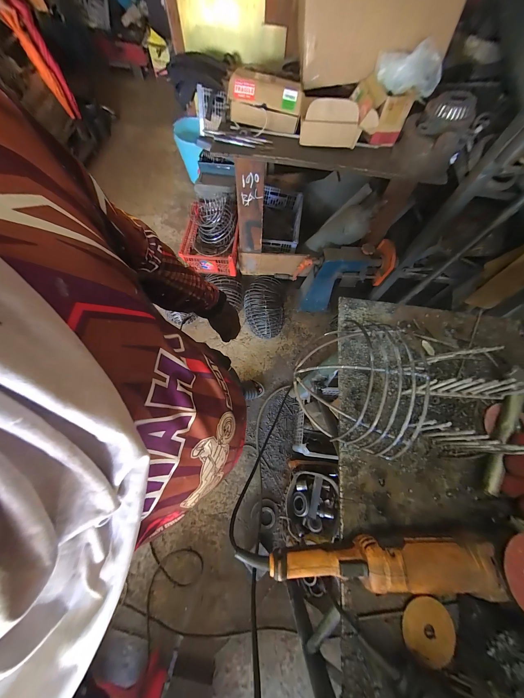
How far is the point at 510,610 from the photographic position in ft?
1.100

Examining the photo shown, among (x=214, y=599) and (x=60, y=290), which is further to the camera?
(x=214, y=599)

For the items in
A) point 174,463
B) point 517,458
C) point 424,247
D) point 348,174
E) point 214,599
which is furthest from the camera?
point 348,174

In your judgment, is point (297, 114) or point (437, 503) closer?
point (437, 503)

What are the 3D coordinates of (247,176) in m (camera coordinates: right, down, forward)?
(-0.058, -0.715, 0.953)

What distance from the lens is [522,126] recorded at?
2.367 feet

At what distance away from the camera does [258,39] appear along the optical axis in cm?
125.6

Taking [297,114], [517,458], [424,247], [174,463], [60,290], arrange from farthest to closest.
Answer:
1. [424,247]
2. [297,114]
3. [517,458]
4. [174,463]
5. [60,290]

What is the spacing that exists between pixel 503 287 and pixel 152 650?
196.4cm

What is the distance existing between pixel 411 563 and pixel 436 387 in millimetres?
255

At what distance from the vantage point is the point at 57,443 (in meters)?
0.122

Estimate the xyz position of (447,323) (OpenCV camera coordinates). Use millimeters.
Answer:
(410, -56, 510)

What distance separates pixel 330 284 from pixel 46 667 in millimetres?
1434

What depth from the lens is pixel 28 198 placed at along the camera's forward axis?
12.9 centimetres

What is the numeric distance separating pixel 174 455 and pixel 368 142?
4.503ft

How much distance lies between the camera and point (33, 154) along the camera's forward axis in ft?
0.459

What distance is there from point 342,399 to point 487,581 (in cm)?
28.4

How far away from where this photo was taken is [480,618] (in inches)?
12.46

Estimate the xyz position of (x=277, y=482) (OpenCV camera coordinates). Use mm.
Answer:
(75, 659, 1135)

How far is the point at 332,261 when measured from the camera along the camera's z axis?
118.1 centimetres

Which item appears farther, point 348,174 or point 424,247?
point 348,174

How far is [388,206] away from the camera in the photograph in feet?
3.801

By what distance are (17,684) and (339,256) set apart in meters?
1.360
